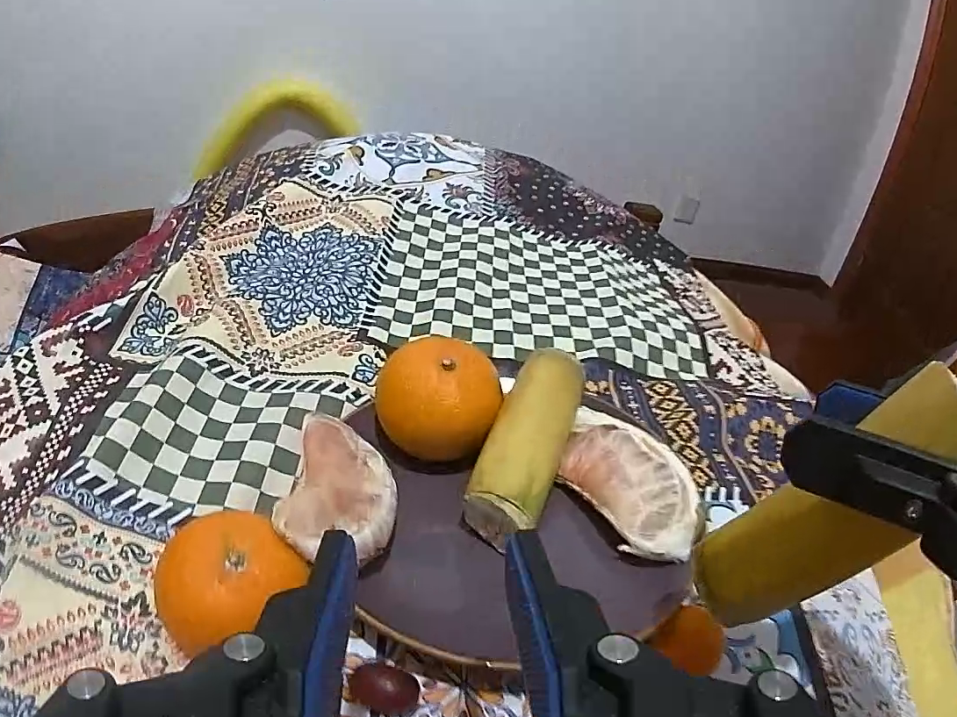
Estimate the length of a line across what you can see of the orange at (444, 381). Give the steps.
Physical size ≈ 6.3 cm
Edges: (408, 454), (464, 342)
Apparent size = √((464 − 408)² + (454 − 342)²) = 125 px
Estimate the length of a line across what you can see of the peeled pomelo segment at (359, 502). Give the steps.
Physical size ≈ 4.6 cm
Edges: (296, 480), (394, 515)
Apparent size = √((394 − 296)² + (515 − 480)²) = 104 px
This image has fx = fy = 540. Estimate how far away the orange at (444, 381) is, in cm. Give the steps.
Distance from the camera = focal length × physical size / apparent size = 540 × 6.3 / 125 = 27.2 cm
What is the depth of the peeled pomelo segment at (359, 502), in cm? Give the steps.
Distance from the camera = focal length × physical size / apparent size = 540 × 4.6 / 104 = 23.9 cm
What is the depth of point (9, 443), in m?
0.231
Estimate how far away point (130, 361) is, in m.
0.308
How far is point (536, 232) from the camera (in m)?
0.502
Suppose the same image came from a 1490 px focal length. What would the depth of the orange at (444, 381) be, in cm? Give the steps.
Distance from the camera = focal length × physical size / apparent size = 1490 × 6.3 / 125 = 75.1 cm
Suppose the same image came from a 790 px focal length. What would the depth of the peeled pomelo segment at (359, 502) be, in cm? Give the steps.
Distance from the camera = focal length × physical size / apparent size = 790 × 4.6 / 104 = 34.9 cm
